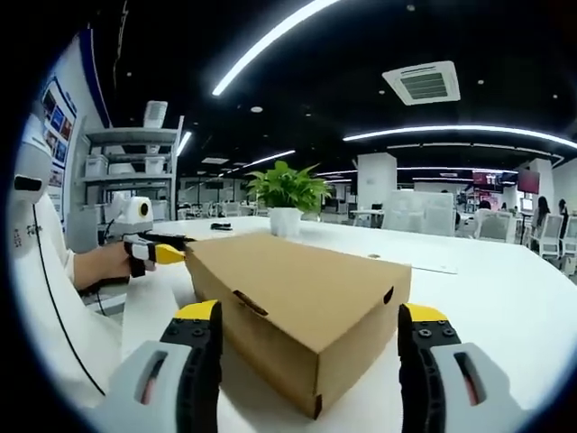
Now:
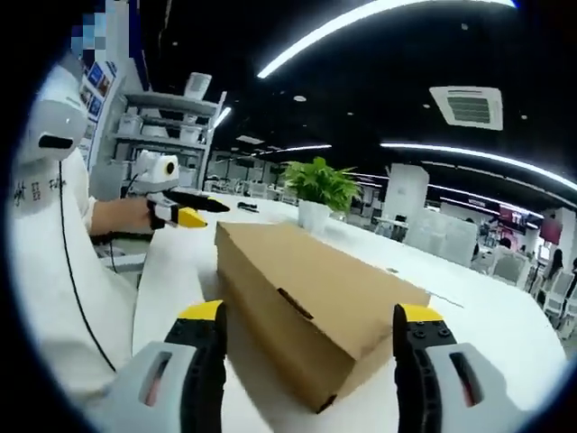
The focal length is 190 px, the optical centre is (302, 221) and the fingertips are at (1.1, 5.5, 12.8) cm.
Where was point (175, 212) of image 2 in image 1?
[152, 250]
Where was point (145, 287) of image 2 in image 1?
[128, 322]
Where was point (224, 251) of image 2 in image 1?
[196, 272]
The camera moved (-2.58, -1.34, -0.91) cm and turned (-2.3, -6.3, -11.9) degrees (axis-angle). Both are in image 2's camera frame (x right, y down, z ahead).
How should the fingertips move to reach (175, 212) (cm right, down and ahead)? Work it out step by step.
Match in image 1: (152, 250)
Lens distortion: too large to triangulate
Estimated depth: about 24.8 cm
Right of the camera: about -19.8 cm
Down from the camera: about -1.5 cm
Offset = (right, down, depth) - fingertips = (-19.8, -1.5, 24.8) - (1.1, 5.5, 12.8) = (-20.9, -7.0, 12.0) cm
Between the fingers? no
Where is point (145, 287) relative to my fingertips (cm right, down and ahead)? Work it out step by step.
Match in image 1: (128, 322)
Lens distortion: too large to triangulate
Estimated depth: about 19.7 cm
Right of the camera: about -23.3 cm
Down from the camera: about 9.7 cm
Offset = (right, down, depth) - fingertips = (-23.3, 9.7, 19.7) - (1.1, 5.5, 12.8) = (-24.4, 4.2, 6.9) cm
Between the fingers? no
